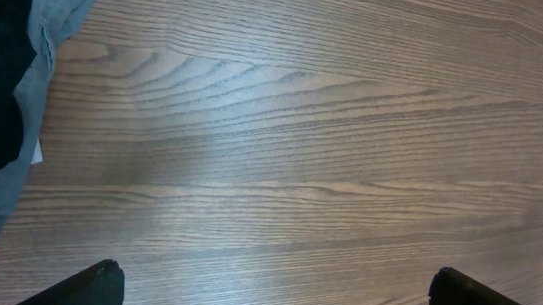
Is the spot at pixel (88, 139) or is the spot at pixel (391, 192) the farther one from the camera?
the spot at pixel (391, 192)
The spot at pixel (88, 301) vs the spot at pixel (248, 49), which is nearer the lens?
the spot at pixel (88, 301)
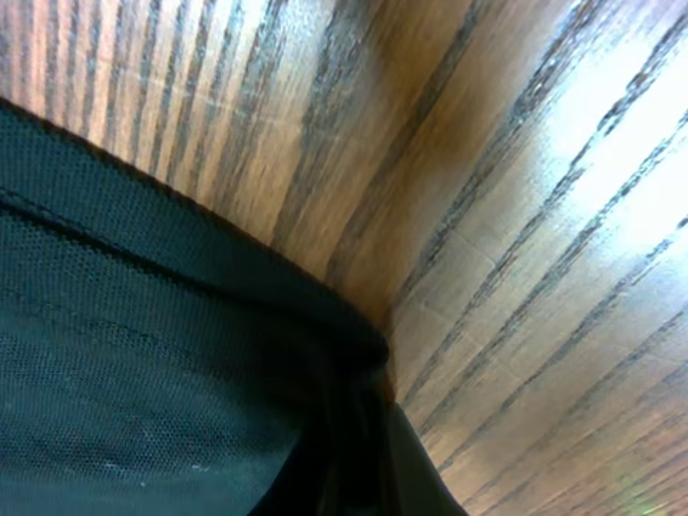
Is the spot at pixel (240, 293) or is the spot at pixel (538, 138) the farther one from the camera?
the spot at pixel (240, 293)
